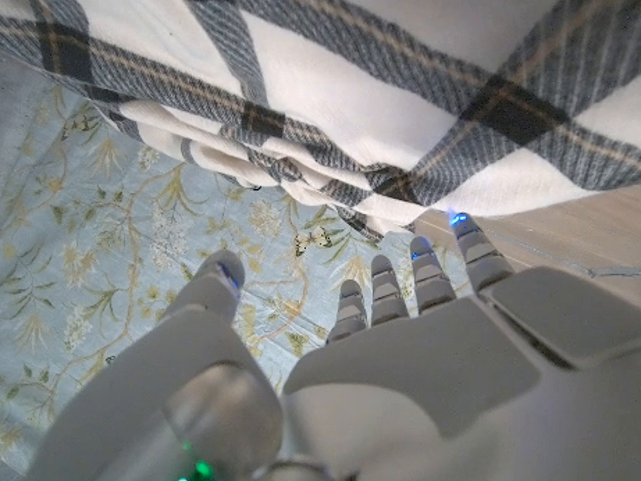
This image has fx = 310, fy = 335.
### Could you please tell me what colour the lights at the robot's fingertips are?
Blue

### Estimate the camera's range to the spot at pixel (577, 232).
I'd estimate 24.3 cm.

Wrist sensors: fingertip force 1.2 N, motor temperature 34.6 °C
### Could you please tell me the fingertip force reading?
1.2 N

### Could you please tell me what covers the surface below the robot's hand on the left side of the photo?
Pale blue floral fabric

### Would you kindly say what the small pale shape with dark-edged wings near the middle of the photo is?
A butterfly design

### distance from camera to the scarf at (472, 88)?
The scarf at (472, 88) sits about 13.8 cm away.

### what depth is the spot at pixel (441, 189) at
Around 25.5 cm.

